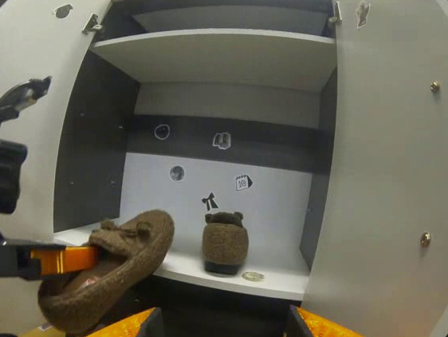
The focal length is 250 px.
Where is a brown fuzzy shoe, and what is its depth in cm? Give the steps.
Location: (224, 235)
Edge pixels: (203, 241), (248, 244)
Apparent span = sqrt((248 - 203)^2 + (244 - 241)^2) = 45 px
Real span: about 7.4 cm
Depth = focal length * real span / apparent span = 250 * 7.4 / 45 = 41.1 cm
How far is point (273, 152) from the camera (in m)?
0.609
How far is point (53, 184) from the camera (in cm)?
40.7
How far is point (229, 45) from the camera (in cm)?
38.7
